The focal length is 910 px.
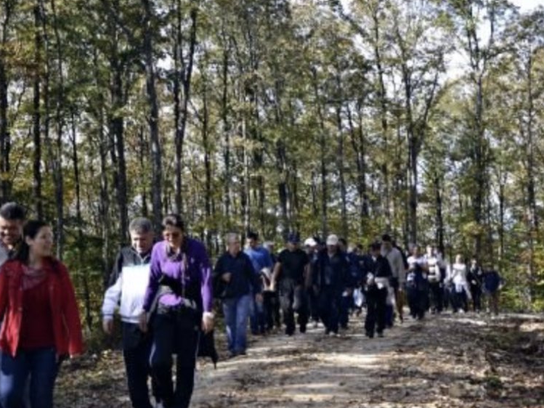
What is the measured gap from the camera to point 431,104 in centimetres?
4228

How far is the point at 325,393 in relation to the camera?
10416 mm

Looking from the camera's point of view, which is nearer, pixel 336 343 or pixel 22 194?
pixel 336 343

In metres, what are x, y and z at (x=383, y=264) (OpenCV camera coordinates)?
(2.07, 1.12, 16.72)

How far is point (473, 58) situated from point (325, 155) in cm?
1021

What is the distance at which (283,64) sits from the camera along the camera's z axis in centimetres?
3840

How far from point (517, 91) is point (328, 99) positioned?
1097 cm

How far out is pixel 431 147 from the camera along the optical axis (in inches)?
2110

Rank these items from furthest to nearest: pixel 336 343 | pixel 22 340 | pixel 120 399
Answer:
1. pixel 336 343
2. pixel 120 399
3. pixel 22 340

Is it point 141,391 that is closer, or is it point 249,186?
point 141,391

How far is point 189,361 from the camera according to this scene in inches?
326

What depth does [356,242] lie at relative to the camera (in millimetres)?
46857

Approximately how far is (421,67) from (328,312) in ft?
84.8

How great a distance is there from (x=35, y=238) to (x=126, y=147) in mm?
43295

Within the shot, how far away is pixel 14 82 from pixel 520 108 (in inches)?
1098

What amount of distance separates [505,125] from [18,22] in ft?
97.9

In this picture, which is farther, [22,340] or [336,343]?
[336,343]

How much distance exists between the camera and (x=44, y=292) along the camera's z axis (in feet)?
23.4

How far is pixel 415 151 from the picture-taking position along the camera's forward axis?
4320cm

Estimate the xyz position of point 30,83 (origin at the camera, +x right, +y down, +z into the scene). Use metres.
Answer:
(-7.69, -3.86, 29.33)

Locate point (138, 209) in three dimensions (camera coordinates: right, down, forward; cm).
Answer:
(-756, 31, 5175)

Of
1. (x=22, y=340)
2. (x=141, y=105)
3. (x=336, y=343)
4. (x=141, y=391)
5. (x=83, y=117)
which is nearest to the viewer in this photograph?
(x=22, y=340)

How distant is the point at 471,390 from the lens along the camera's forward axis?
10.9 meters
